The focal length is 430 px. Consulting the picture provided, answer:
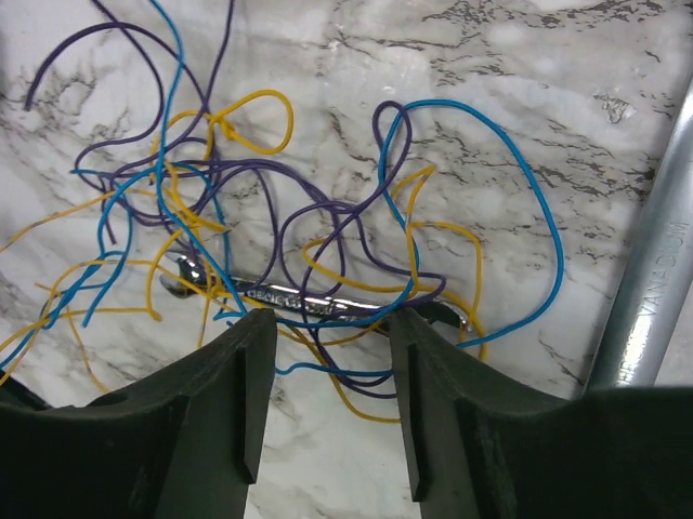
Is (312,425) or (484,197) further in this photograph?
(312,425)

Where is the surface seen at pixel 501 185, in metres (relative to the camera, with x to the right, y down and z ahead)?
(0.051, -0.026, 0.143)

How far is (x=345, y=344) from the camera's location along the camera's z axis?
0.183 meters

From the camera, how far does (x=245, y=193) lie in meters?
0.185

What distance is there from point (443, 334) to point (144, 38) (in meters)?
0.180

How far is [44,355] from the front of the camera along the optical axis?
28.0 cm

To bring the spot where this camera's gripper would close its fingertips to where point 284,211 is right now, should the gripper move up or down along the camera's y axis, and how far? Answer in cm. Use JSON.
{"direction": "up", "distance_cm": 4.1}

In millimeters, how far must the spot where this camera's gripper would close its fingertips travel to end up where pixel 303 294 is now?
38

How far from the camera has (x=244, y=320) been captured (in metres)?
0.128

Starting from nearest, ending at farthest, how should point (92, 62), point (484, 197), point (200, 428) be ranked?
point (200, 428) < point (484, 197) < point (92, 62)

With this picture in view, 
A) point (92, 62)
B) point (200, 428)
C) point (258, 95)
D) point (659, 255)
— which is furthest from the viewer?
point (92, 62)

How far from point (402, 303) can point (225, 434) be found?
0.302 feet

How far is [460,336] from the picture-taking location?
16.0 cm

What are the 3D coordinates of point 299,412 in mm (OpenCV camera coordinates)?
(-24, 72, 204)

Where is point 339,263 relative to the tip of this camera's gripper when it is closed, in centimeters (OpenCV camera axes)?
(0.2, -1.9, 2.6)

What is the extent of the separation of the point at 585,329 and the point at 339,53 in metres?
0.130

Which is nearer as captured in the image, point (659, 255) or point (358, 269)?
point (659, 255)

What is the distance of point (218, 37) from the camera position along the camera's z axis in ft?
0.561

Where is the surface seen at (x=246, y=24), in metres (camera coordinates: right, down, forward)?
(-0.040, -0.093, 0.165)

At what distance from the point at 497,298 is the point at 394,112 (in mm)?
76

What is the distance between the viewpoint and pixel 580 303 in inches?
5.59

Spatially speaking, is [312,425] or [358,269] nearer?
[358,269]

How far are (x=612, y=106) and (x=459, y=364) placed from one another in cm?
9.4

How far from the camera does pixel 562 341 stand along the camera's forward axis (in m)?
0.147

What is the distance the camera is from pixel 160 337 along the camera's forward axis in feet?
0.754

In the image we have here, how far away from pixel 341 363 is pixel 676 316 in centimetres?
12.2

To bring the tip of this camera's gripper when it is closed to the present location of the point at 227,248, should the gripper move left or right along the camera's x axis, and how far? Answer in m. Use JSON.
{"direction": "left", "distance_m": 0.050}
